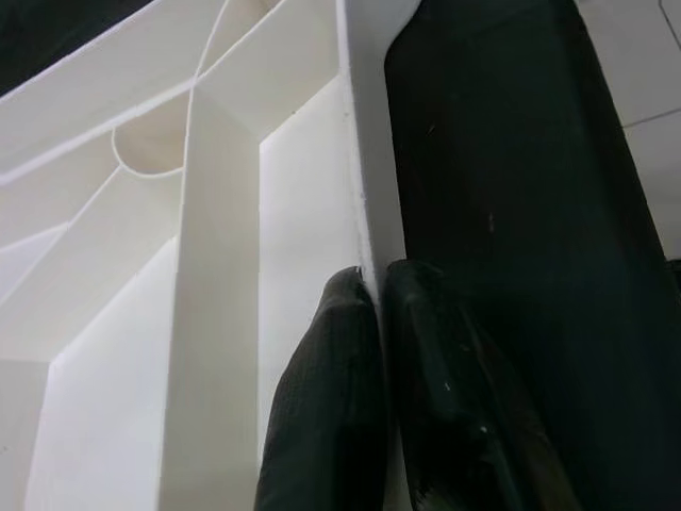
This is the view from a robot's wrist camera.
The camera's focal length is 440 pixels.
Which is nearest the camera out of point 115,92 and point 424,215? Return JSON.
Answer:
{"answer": "point 424,215"}
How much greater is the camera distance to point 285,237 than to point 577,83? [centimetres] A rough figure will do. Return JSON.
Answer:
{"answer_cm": 3}
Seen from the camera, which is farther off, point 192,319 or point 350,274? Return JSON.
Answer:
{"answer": "point 192,319"}
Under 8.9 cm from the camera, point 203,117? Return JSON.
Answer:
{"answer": false}
